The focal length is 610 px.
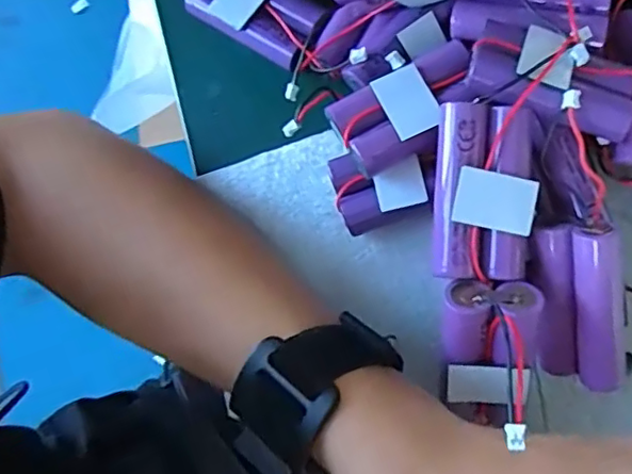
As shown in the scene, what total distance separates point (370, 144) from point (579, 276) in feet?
0.32

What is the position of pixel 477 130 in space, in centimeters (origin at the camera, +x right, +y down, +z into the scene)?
(6.0, -3.9, 21.8)

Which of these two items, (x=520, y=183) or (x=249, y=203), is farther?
(x=249, y=203)

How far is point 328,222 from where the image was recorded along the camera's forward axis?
28.6cm

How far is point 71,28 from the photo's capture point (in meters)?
1.23

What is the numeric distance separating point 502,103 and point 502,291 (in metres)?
0.07

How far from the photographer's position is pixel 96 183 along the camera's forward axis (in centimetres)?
26.7

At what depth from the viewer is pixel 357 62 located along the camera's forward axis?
0.863 ft

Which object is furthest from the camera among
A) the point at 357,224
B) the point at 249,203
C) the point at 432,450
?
the point at 249,203

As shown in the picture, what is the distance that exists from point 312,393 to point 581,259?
0.11 m

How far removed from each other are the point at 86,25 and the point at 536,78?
3.867 feet

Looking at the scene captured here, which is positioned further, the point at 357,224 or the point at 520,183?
the point at 357,224

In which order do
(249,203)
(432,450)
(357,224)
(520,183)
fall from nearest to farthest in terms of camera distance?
1. (432,450)
2. (520,183)
3. (357,224)
4. (249,203)

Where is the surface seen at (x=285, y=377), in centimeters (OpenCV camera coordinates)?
(-0.9, 4.5, 20.8)

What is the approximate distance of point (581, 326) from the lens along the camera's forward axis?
226 mm

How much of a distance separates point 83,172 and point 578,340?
0.21 meters

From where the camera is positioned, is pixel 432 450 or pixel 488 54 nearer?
pixel 432 450

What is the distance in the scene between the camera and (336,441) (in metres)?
0.20

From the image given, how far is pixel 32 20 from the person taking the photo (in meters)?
1.23

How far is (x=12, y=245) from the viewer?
0.899 ft

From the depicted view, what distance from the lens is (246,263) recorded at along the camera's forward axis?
0.823ft

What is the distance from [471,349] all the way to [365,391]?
0.04 metres

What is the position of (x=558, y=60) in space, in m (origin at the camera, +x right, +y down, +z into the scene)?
(0.092, -0.067, 0.216)
